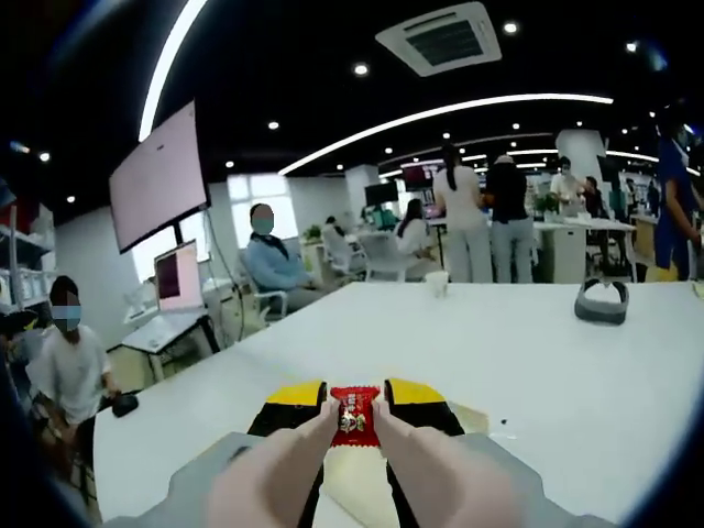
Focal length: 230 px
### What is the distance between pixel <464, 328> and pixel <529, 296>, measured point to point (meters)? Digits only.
0.27

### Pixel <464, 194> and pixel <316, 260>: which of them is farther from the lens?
pixel <316, 260>

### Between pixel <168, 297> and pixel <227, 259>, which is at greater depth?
pixel <227, 259>

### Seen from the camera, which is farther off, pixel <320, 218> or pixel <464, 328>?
pixel <320, 218>

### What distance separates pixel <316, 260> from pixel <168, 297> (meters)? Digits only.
3.01

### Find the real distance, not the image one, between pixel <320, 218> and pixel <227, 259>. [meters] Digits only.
2.78

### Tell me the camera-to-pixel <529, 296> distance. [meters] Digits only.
0.56

